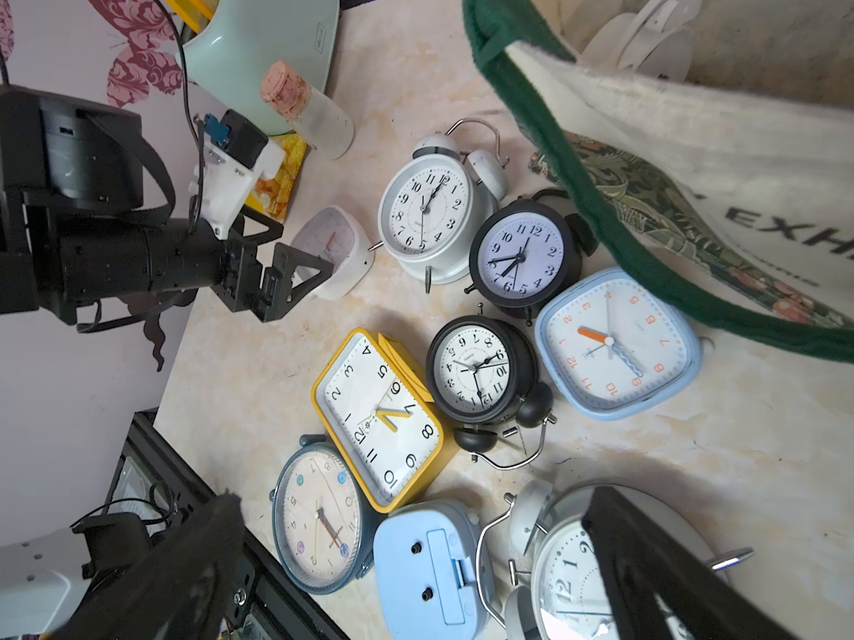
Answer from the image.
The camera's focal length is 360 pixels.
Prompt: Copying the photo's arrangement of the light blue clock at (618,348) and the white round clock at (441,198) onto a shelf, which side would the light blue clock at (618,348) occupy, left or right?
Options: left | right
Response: right

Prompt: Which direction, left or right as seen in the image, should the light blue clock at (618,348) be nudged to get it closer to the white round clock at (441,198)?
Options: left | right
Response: left

